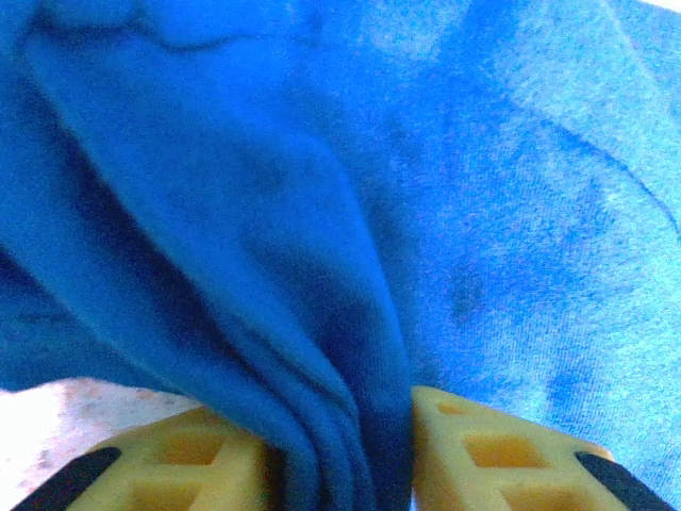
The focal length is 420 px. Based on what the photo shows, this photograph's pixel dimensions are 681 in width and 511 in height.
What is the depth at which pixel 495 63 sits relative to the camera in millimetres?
94

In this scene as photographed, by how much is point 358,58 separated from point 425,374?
0.07 meters

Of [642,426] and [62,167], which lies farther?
[642,426]

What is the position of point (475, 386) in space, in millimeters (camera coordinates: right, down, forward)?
(30, 30, 93)

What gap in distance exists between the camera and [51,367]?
7.3cm

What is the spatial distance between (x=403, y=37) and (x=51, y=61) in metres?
0.06

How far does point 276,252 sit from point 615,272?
85mm

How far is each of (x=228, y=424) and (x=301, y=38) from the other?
0.238ft

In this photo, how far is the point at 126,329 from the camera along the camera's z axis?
64mm

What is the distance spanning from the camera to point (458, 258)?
3.61 inches

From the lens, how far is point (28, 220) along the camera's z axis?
6.4 cm

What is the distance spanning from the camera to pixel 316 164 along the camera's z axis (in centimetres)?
7.8

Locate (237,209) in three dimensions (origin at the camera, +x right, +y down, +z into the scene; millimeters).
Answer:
(-18, -8, 73)

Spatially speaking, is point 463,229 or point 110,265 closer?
point 110,265

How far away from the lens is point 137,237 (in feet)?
0.23

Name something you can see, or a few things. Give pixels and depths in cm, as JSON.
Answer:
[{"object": "t-shirt", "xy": [341, 319], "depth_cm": 7.3}]

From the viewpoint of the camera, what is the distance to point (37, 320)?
0.07 meters
